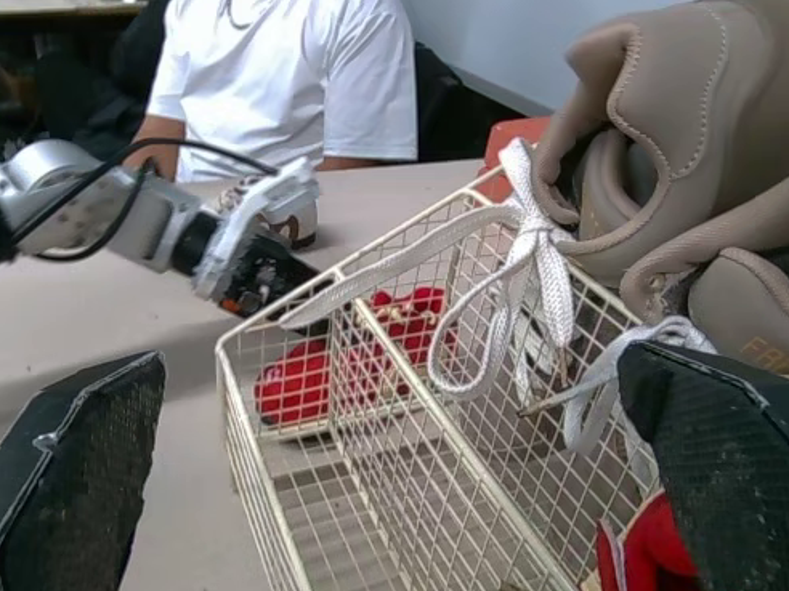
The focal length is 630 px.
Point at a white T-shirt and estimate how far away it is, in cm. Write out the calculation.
Position in the image: (286, 69)
Opposite edges: (161, 57), (413, 44)
Apparent span = √((413 - 161)² + (57 - 44)²) = 252 px
Actual span ≈ 39.8 cm
Distance = focal length · actual span / apparent span = 630 · 39.8 / 252 = 99.5 cm
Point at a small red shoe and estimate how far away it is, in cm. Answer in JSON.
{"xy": [292, 386], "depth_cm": 38.6}
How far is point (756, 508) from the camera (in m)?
0.071
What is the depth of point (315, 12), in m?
0.892
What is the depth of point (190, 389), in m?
0.435
